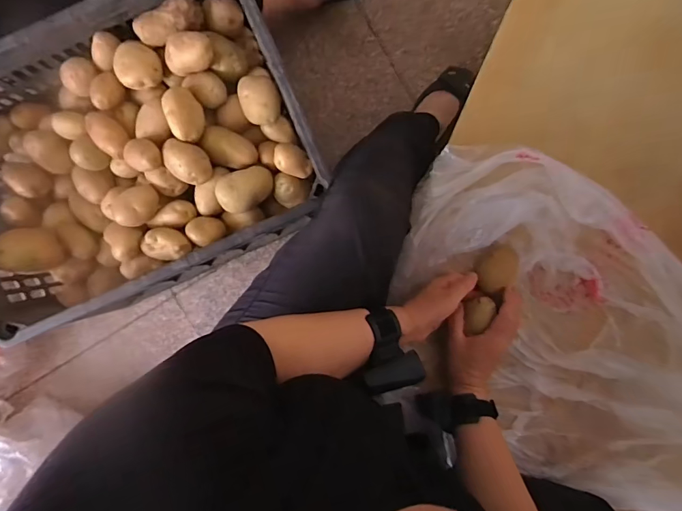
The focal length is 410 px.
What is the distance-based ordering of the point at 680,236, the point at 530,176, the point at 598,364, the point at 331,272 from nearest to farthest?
the point at 331,272, the point at 530,176, the point at 598,364, the point at 680,236

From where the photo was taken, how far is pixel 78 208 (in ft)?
2.106

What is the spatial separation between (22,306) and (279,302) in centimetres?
41.2

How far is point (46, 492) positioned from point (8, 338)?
19.07 inches

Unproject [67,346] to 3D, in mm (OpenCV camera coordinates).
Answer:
(-552, 186, 849)

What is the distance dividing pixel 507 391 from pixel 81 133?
68.8cm

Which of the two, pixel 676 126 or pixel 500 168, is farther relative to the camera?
pixel 676 126

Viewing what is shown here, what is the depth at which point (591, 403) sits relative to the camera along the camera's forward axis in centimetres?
54.7

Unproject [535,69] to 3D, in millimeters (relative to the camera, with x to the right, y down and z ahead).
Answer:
(276, -263, 590)

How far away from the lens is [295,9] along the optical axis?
76.4cm

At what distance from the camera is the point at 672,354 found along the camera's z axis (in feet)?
1.699

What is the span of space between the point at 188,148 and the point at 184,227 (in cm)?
11.0

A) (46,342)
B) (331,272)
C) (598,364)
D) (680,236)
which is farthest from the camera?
(46,342)

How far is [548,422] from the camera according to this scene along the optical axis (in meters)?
0.567

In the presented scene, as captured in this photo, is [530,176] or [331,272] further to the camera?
[530,176]

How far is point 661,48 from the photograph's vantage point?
85.4cm

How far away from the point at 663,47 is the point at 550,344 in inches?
28.76

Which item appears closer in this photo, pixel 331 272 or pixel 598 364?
pixel 331 272

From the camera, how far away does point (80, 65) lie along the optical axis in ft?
1.883

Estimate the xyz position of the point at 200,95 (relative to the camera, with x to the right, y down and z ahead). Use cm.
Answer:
(-18.7, -21.3, 56.8)

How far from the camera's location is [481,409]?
51.1cm

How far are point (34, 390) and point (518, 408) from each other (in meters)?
0.929

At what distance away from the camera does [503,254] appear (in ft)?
1.802
